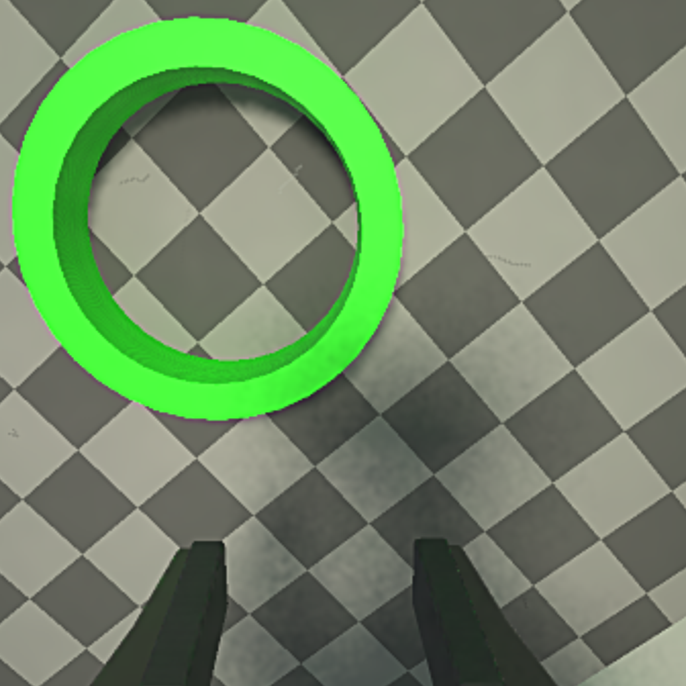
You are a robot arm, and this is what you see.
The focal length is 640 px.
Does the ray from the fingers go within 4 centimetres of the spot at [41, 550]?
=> no
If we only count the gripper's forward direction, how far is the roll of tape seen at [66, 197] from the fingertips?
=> roughly 7.1 centimetres
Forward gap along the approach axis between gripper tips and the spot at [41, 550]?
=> roughly 9.2 centimetres
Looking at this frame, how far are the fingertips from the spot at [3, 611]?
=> roughly 15.9 centimetres
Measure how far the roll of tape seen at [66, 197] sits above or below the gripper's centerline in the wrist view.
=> up: 6.3 centimetres
